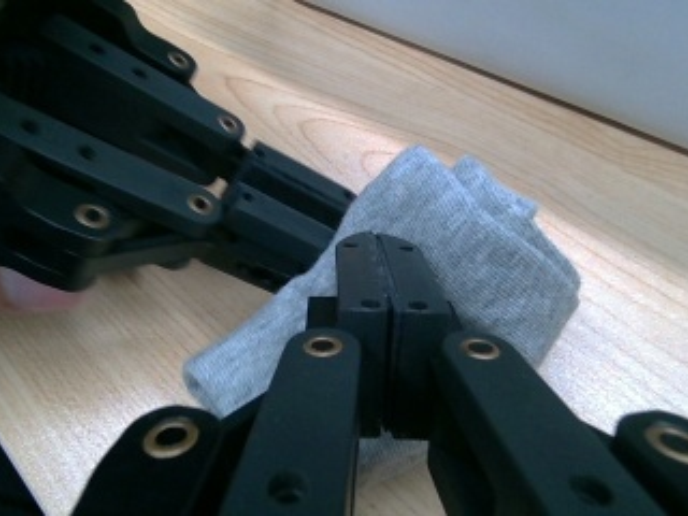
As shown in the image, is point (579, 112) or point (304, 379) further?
point (579, 112)

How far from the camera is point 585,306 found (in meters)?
0.128

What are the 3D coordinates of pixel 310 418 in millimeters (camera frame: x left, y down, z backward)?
(4, 18, -54)

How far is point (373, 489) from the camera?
9.7 cm

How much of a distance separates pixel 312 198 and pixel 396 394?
0.171 feet

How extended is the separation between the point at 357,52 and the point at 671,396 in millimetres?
163

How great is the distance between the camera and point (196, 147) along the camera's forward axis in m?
0.107

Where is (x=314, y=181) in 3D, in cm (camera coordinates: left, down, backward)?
(0.7, -1.9, -11.4)

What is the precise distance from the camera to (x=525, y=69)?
165 mm

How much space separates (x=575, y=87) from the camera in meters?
0.157

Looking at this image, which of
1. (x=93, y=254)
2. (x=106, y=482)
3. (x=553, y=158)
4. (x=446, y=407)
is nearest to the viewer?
(x=106, y=482)

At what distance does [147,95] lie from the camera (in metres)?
0.110

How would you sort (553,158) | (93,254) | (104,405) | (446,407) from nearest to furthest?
(446,407) → (93,254) → (104,405) → (553,158)

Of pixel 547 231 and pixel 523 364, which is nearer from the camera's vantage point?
pixel 523 364

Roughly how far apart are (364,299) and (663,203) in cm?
11.8

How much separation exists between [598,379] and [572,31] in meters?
0.103

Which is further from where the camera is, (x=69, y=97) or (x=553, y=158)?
(x=553, y=158)

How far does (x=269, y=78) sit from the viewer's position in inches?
7.60

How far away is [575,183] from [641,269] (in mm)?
34

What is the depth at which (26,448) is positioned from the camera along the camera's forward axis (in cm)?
12.3

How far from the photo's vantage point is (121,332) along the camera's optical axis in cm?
13.8

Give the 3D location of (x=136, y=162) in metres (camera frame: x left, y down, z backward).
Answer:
(0.040, -0.018, -0.088)
